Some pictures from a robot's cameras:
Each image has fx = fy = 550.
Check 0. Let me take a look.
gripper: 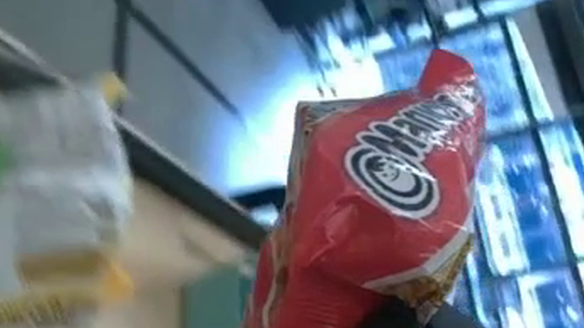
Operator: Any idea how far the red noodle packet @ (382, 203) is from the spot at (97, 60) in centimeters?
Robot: roughly 200 centimeters
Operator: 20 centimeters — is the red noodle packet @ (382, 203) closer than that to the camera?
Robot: yep
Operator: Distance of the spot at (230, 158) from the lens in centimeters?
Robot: roughly 266 centimeters
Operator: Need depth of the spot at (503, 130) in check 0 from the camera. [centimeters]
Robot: roughly 461 centimeters
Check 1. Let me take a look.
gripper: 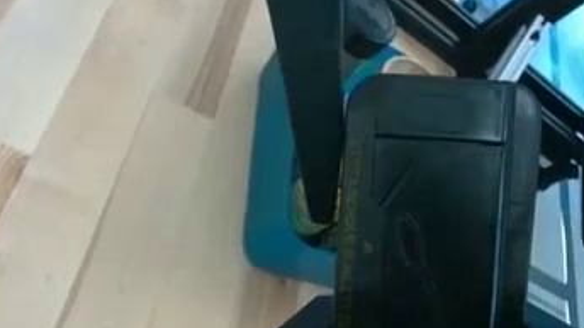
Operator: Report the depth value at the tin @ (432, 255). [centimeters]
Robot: roughly 8 centimeters
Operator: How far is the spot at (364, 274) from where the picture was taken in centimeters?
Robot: roughly 8 centimeters
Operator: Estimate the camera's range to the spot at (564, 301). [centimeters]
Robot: roughly 190 centimeters
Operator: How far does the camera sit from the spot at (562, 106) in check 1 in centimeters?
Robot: roughly 66 centimeters
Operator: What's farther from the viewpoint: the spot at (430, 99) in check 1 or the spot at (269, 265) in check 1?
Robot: the spot at (269, 265) in check 1
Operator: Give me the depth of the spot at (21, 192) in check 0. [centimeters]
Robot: roughly 24 centimeters
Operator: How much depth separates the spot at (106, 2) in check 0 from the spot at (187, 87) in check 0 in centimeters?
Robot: roughly 39 centimeters
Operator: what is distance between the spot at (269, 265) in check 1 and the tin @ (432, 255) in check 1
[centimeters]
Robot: roughly 28 centimeters
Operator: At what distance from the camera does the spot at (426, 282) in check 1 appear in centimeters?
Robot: roughly 8 centimeters
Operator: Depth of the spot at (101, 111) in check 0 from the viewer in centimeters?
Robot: roughly 26 centimeters
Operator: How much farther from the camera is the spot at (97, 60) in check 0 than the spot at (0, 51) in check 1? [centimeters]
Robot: 162 centimeters
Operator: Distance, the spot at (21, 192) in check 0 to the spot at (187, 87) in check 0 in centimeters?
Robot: roughly 231 centimeters
